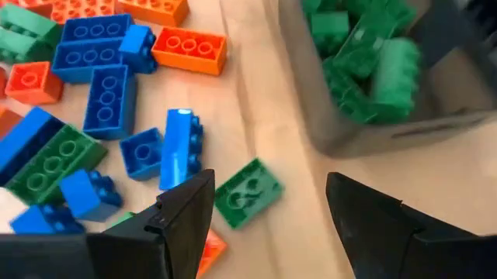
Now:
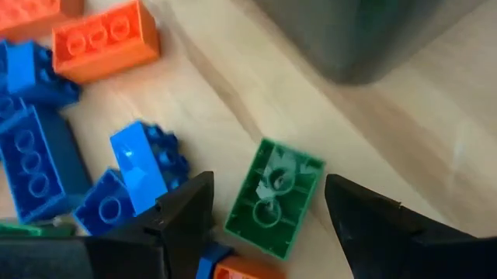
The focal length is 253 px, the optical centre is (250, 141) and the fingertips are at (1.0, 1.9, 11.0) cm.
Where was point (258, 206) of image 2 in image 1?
[233, 194]
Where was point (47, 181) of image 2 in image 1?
[111, 115]
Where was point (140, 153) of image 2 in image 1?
[182, 130]
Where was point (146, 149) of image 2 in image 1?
[186, 129]
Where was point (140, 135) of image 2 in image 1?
[187, 119]
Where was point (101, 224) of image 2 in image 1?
[132, 158]
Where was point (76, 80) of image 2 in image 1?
[158, 61]
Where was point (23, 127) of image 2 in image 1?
[113, 74]
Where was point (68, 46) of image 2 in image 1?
[167, 40]
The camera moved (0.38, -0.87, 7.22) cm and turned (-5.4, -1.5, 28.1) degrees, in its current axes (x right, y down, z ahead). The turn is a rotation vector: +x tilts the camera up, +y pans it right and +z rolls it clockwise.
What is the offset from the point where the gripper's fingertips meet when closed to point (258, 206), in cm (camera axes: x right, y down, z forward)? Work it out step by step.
Match in image 1: (233, 194)
Lens distortion: small
Without the rotation = (233, 194) rotated by (5.4, 1.5, -28.1) degrees = (260, 171)
Shift in y = 171 − 206 = -35 px
Pixels from centre = 171 − 141 = 30 px
Depth = (focal length × move down − pixels from centre × move ahead) / shift = (253 × (-0.87) − 30 × 7.22) / (-35) = (-220.11 − 216.6) / (-35) = -436.71 / (-35) = 12.5 cm
Right of the camera = (x − centre x) × depth / focal length = (258 − 250) × 12.5 / 253 = 0.4 cm
Down from the camera = (y − centre y) × depth / focal length = (206 − 141) × 12.5 / 253 = 3.2 cm
From the fingertips = (right, down, depth) − fingertips = (0.4, 3.2, 12.5) − (1.0, 1.9, 11.0) = (-0.6, 1.3, 1.5) cm
Would closing now pinch that exact spot? maybe
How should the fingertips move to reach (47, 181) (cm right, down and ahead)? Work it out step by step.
Match in image 1: (111, 115)
Lens distortion: small
Without the rotation = (111, 115) rotated by (5.4, 1.5, -28.1) degrees = (117, 159)
Shift in x = 117 − 47 = 70 px
Pixels from centre = 117 − 250 = -133 px
Depth = (focal length × move right − pixels from centre × move ahead) / shift = (253 × 0.38 − (-133) × 7.22) / 70 = (96.14 − (-960.26)) / 70 = 1056.4 / 70 = 15.1 cm
Right of the camera ≈ -12.3 cm
Down from the camera ≈ 2.4 cm
From the fingertips = (right, down, depth) − fingertips = (-12.3, 2.4, 15.1) − (1.0, 1.9, 11.0) = (-13.3, 0.5, 4.1) cm
Would closing now pinch that exact spot? no
